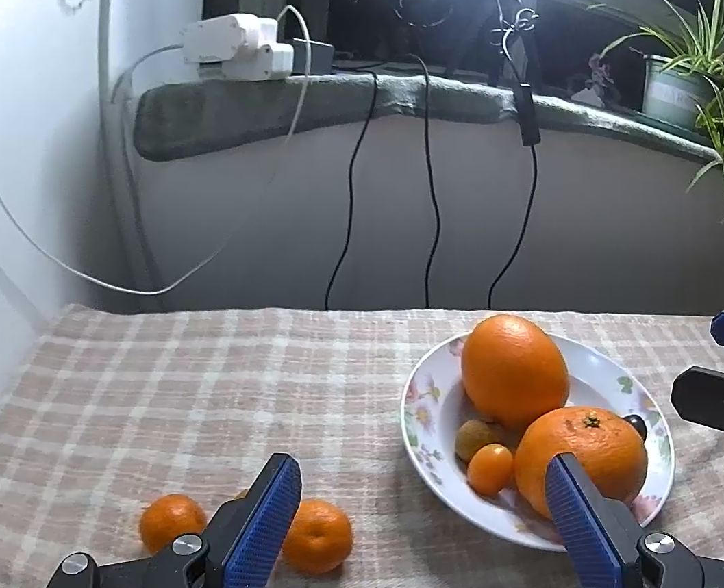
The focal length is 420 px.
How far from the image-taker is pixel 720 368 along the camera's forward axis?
1.019ft

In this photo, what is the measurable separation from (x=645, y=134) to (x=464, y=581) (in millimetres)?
516

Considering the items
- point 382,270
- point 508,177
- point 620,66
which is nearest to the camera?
point 508,177

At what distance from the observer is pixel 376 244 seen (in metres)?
0.497

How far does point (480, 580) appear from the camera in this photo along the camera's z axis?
17.1 centimetres

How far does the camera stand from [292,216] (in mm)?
483

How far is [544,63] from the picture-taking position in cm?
100.6

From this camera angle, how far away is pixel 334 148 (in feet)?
1.447

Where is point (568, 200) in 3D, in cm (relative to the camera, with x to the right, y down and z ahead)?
(24.4, -11.9, 45.7)

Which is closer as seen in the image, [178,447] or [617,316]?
[178,447]

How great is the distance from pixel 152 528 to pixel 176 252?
1.342ft

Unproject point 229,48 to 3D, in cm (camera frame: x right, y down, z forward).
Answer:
(-14.3, -25.4, 36.8)

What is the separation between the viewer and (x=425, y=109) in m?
0.412

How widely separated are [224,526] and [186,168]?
18.13 inches

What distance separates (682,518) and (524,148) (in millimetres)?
397

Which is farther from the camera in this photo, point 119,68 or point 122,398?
point 119,68

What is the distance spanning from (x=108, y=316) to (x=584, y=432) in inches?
16.20

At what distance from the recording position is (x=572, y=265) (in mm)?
503

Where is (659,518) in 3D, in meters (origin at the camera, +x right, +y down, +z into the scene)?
(0.184, 0.138, 0.188)

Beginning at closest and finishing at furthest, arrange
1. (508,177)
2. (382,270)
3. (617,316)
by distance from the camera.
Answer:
(617,316) < (508,177) < (382,270)

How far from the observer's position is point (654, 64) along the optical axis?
448mm

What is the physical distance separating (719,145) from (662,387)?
0.963ft
